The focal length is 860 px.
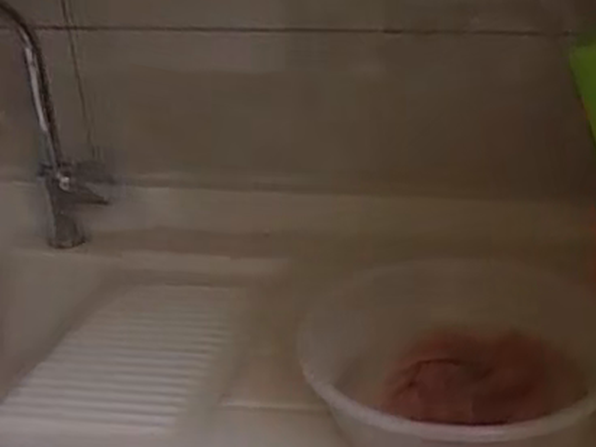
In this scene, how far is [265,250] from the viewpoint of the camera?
3.856 feet

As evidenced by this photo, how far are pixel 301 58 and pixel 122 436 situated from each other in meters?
0.865

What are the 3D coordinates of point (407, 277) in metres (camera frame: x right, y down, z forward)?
(0.118, 0.057, 0.913)

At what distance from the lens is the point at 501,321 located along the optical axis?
854 mm

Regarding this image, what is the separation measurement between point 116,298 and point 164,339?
13.8 centimetres

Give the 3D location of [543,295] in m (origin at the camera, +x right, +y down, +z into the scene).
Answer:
(0.248, 0.073, 0.847)

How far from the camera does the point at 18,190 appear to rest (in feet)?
3.959

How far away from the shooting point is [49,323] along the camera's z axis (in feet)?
3.983

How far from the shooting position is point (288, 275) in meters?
1.074

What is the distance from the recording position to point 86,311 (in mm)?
1160

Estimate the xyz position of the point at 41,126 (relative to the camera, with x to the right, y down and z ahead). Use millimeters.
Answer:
(-333, -128, 1179)

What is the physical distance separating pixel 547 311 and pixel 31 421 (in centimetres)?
51.9

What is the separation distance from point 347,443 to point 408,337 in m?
0.138

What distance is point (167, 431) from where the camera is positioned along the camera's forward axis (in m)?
0.847

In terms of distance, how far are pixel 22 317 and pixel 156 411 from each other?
0.408m

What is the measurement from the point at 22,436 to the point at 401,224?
1.666ft

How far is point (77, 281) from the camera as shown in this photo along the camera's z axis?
1182 mm

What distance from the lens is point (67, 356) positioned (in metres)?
1.003
